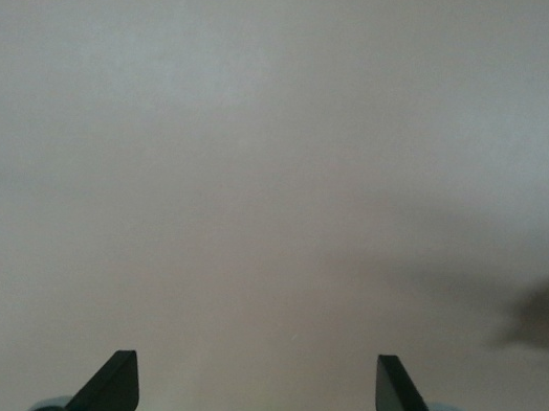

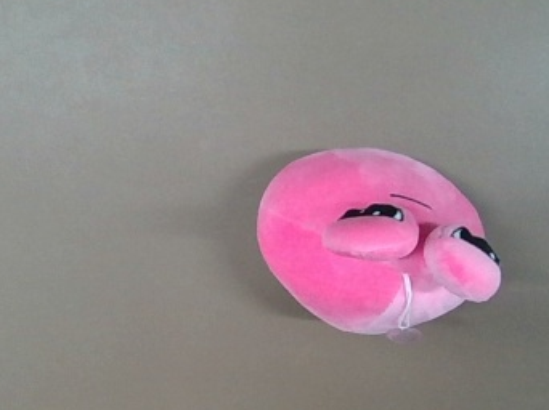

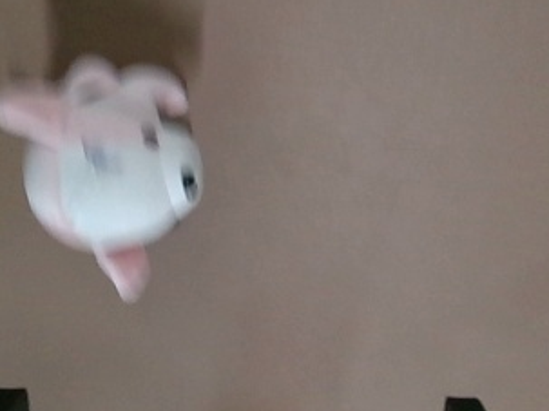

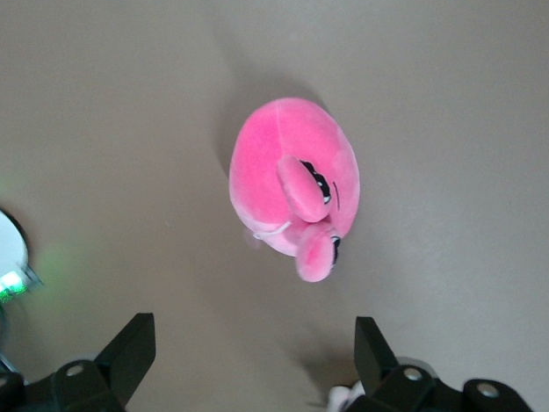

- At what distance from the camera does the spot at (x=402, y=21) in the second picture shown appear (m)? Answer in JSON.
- {"estimate_m": 0.574}
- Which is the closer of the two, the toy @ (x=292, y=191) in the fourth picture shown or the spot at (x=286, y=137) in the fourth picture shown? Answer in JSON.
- {"estimate": "toy @ (x=292, y=191) in the fourth picture shown"}
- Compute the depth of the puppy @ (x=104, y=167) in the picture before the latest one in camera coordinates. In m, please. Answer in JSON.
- {"estimate_m": 0.458}
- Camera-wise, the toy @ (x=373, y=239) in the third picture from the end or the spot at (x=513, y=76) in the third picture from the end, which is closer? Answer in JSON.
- {"estimate": "toy @ (x=373, y=239) in the third picture from the end"}
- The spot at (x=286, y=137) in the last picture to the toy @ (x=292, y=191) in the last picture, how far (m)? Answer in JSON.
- {"estimate_m": 0.081}
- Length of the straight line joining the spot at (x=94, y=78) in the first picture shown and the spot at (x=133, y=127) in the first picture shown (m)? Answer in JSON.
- {"estimate_m": 0.089}
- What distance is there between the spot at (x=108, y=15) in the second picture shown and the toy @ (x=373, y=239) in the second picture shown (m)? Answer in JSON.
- {"estimate_m": 0.342}
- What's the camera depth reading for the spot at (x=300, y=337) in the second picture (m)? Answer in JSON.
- {"estimate_m": 0.612}
